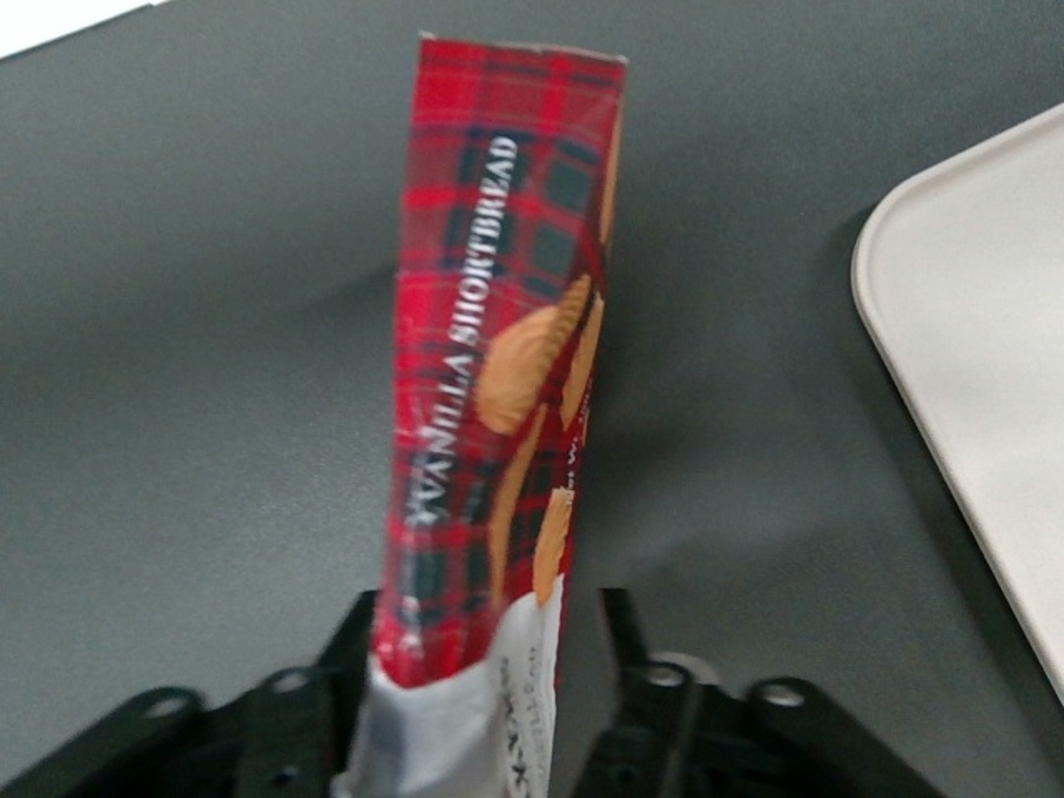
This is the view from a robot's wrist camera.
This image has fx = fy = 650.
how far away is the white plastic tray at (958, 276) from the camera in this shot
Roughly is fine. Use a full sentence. The depth of the white plastic tray at (958, 276) is 216 millimetres.
